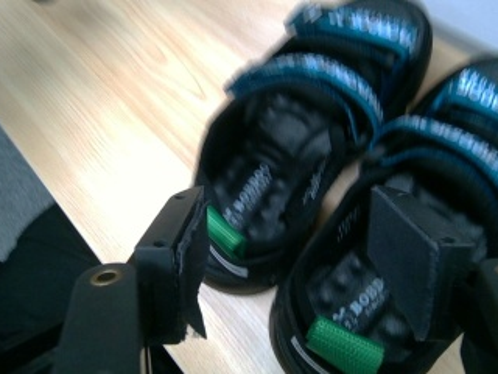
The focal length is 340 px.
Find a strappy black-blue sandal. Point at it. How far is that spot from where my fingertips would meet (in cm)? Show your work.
Where the fingertips would meet: at (287, 206), depth ≈ 11.2 cm
Strappy black-blue sandal: at (296, 123), depth ≈ 18.7 cm
Ahead = object depth - fingertip depth = 18.7 - 11.2 = 7.5 cm
Right of the fingertips ≈ 1.1 cm
Down from the fingertips ≈ -4.1 cm
Total distance = sqrt(ahead^2 + right^2 + down^2) = sqrt(7.5^2 + 1.1^2 + (-4.1)^2) = 8.6 cm
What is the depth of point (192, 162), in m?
0.23
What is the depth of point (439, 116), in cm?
14.6
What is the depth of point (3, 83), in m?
0.28
